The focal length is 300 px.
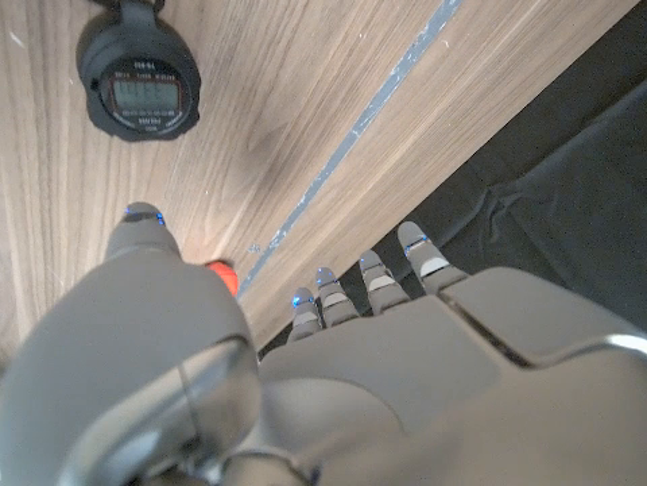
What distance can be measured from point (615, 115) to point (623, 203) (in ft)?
0.307

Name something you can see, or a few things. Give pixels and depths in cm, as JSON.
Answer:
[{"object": "stopwatch", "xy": [138, 85], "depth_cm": 15.7}]

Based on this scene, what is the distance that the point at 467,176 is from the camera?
47.5cm

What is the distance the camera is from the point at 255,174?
281 millimetres

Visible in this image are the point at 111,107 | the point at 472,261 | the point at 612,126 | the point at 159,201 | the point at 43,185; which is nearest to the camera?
the point at 111,107

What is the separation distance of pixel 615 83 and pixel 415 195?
9.56 inches

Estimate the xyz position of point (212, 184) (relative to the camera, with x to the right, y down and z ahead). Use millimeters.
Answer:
(-99, -48, 262)

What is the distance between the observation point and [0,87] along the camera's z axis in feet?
0.469

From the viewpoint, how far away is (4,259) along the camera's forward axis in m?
0.219

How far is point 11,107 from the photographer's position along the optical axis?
0.495ft

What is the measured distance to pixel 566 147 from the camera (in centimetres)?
39.0

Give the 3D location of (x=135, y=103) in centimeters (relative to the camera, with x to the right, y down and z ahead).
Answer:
(-10.5, -7.1, 16.3)

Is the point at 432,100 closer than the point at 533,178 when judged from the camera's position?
Yes

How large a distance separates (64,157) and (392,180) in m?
0.348

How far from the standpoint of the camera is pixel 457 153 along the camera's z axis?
44.4 centimetres

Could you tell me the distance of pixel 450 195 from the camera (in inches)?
19.31

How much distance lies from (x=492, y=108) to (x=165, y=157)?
1.262 ft

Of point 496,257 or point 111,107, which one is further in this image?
point 496,257
